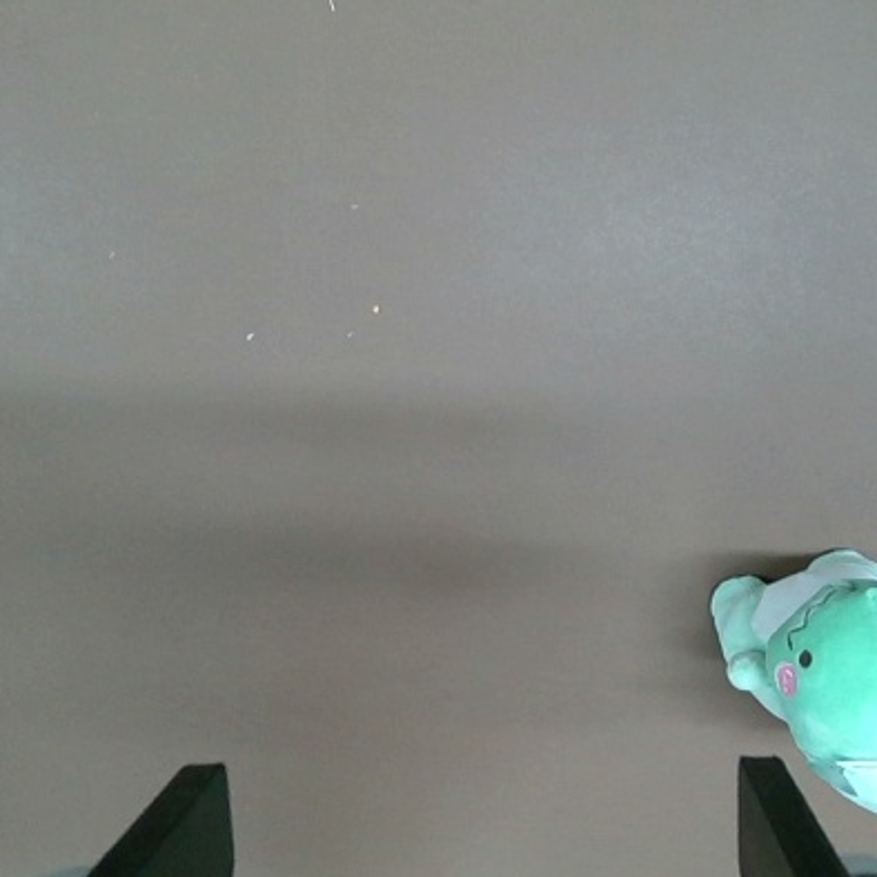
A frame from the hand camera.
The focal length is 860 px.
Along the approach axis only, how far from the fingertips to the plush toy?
The axial distance from the jaws to the plush toy is 223 mm.
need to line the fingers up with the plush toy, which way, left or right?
With the gripper as reference, the plush toy sits to the right.
